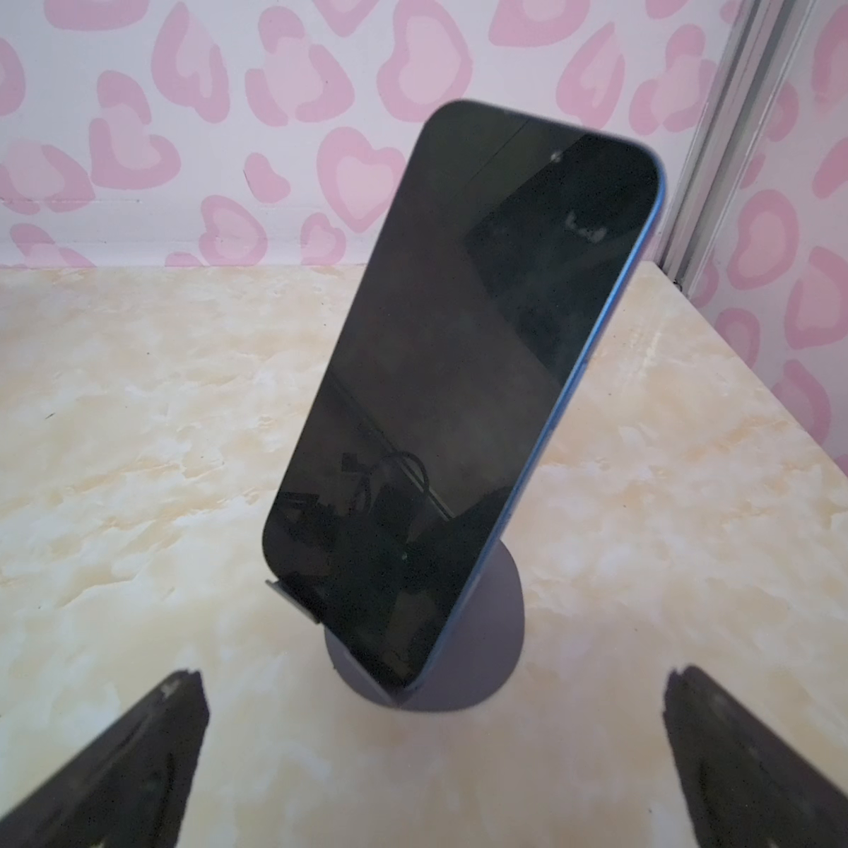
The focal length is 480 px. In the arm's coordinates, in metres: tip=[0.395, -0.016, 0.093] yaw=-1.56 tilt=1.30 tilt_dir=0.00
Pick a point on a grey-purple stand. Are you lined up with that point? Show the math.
Grey-purple stand: at (470, 669)
Spot straight below the gripper: (421, 807)
Gap right in the picture ≈ 0.019 m
Gap up in the picture ≈ 0.040 m
Picture right, in the arm's axes = (cos(yaw), sin(yaw)) = (cos(-1.56), sin(-1.56)) = (0.011, -1.000)
Picture up, in the arm's axes = (-sin(yaw), cos(yaw)) = (1.000, 0.011)
Move = gap right × picture right + gap up × picture up = 0.019 × (0.011, -1.000) + 0.040 × (1.000, 0.011) = (0.040, -0.019) m
Goal = tip + move = (0.395, -0.016) + (0.040, -0.019) = (0.435, -0.035) m
Length of the move = √(0.040² + (-0.019)²) = 0.044 m
Lined up (within 0.02 m)? 0.044 ≥ 0.02, so no
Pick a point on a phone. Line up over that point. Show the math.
Phone: at (528, 201)
Spot straight below the gripper: (421, 807)
Gap right in the picture ≈ 0.026 m
Gap up in the picture ≈ 0.089 m
Picture right, in the arm's axes = (cos(yaw), sin(yaw)) = (cos(-1.56), sin(-1.56)) = (0.011, -1.000)
Picture up, in the arm's axes = (-sin(yaw), cos(yaw)) = (1.000, 0.011)
Move = gap right × picture right + gap up × picture up = 0.026 × (0.011, -1.000) + 0.089 × (1.000, 0.011) = (0.089, -0.025) m
Goal = tip + move = (0.395, -0.016) + (0.089, -0.025) = (0.484, -0.041) m
Length of the move = √(0.089² + (-0.025)²) = 0.092 m
Lined up to begin with (within 0.02 m)? 0.092 ≥ 0.02, so no
